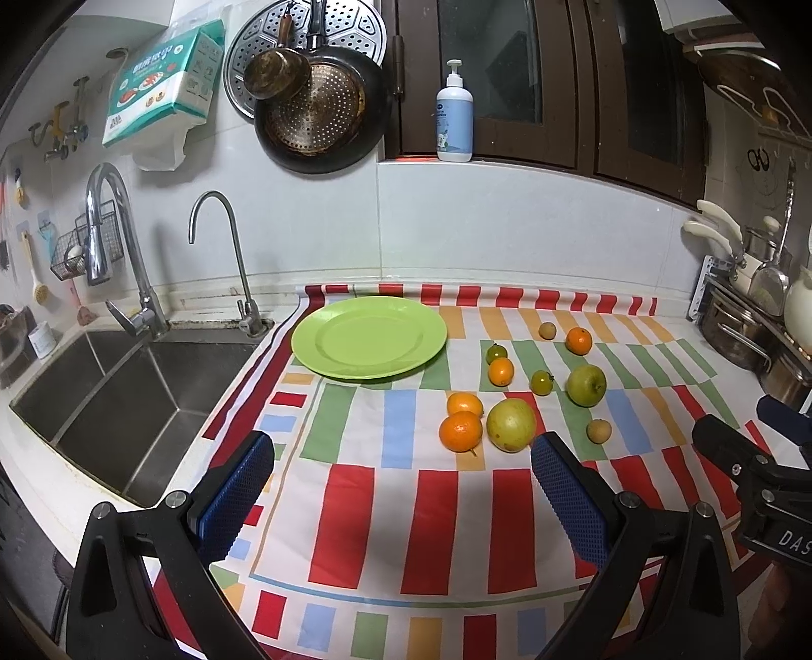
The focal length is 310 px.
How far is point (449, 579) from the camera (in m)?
0.179
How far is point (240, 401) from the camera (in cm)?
34.1
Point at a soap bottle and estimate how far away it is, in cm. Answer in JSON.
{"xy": [455, 101], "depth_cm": 37.6}
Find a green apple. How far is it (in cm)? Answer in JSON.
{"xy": [587, 381], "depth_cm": 30.4}
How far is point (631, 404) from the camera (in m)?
0.315
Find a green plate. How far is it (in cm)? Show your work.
Position in the image: (365, 337)
Endpoints: (292, 338), (446, 338)
Apparent size = 446 - 292 = 154 px
Real size ≈ 21.9 cm
Depth = focal length × real size / apparent size = 310 × 21.9 / 154 = 44.1 cm
